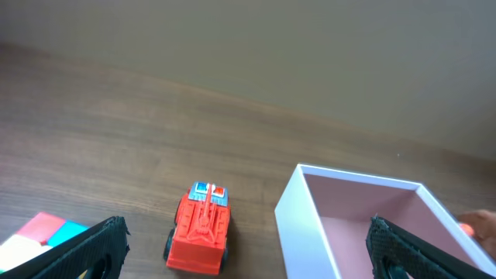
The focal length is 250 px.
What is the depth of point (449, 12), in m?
0.517
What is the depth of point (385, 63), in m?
0.579
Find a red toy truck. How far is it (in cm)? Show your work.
Position in the image: (195, 253)
Opposite edges: (175, 222), (226, 232)
Apparent size = √((226 - 175)² + (232 - 222)²) = 52 px
Actual size ≈ 4.6 cm
Depth = focal length × actual size / apparent size = 250 × 4.6 / 52 = 22.1 cm
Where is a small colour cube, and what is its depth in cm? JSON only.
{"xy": [71, 229], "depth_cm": 21.3}
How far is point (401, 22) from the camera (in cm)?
52.8
